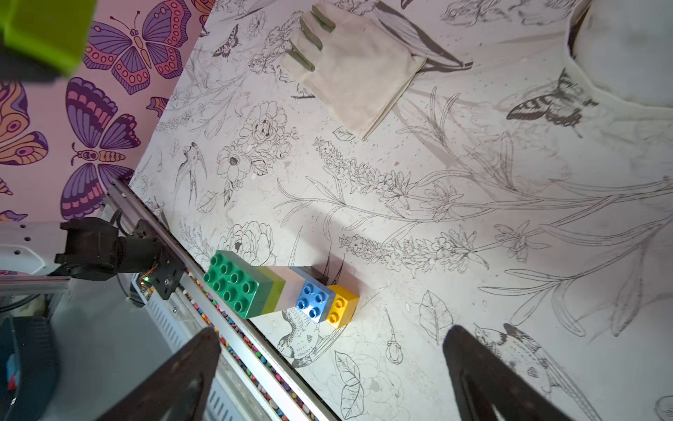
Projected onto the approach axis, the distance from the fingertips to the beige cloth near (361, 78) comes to 33 centimeters.
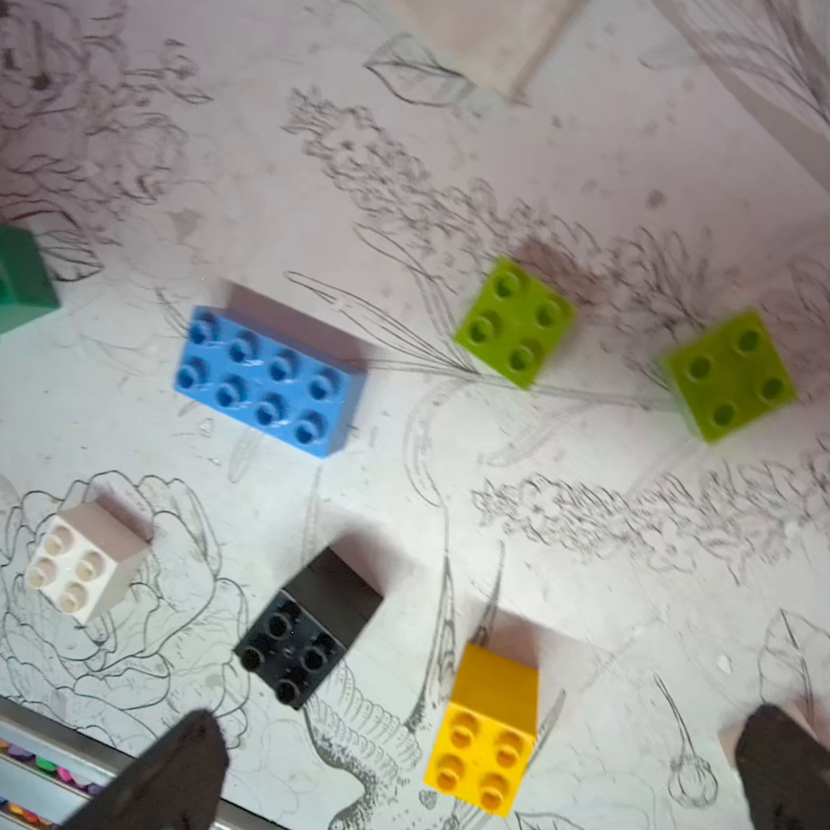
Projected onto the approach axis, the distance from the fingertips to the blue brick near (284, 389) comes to 12 centimeters.
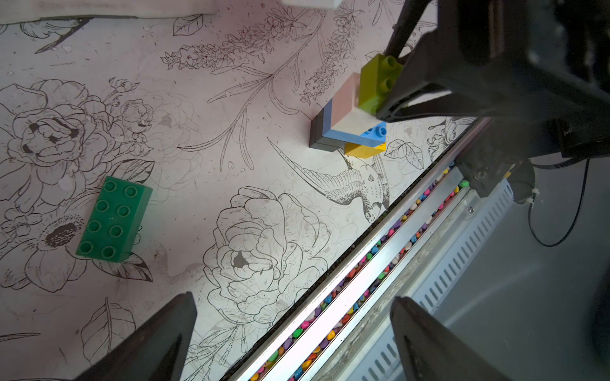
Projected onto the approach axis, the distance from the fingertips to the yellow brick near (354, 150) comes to 18 centimeters.
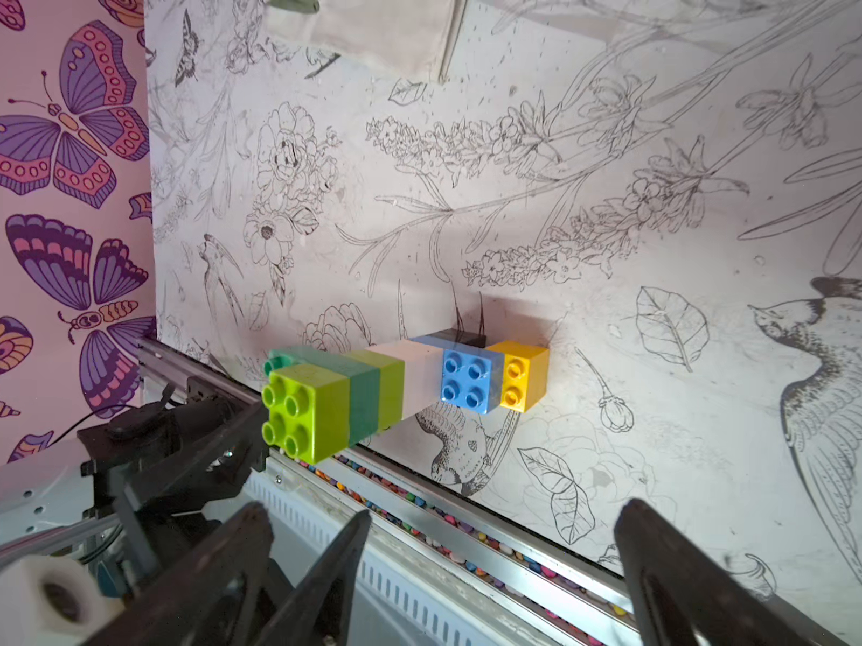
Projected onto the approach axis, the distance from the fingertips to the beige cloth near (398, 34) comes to 29 centimeters.
